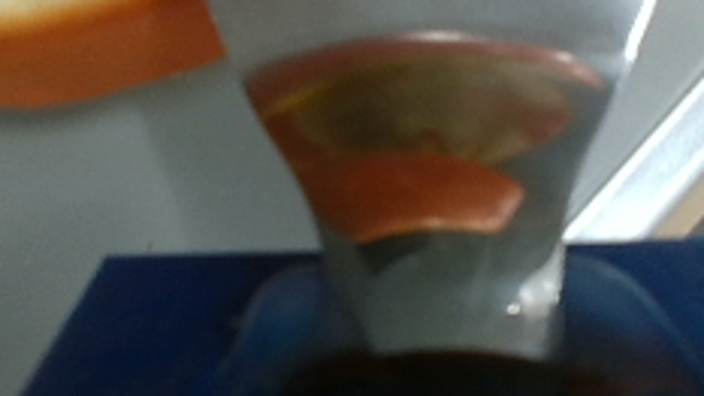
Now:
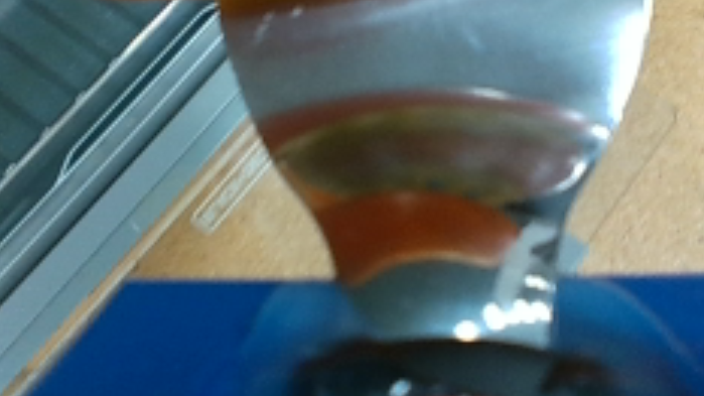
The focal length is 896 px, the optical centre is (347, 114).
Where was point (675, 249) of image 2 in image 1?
out of view
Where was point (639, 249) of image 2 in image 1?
out of view
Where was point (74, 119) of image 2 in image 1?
out of view
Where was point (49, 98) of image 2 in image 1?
out of view
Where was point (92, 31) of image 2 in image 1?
out of view
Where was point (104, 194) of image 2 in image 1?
out of view
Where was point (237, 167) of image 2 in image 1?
out of view
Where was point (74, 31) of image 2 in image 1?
out of view
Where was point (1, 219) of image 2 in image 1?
out of view
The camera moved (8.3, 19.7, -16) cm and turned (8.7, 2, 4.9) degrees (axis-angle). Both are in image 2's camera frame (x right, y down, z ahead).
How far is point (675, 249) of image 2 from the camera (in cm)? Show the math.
Same point in image 1: out of view, so can't triangulate
Depth ≈ 44.1 cm
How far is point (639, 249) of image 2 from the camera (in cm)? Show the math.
Same point in image 1: out of view, so can't triangulate
Depth ≈ 44.1 cm
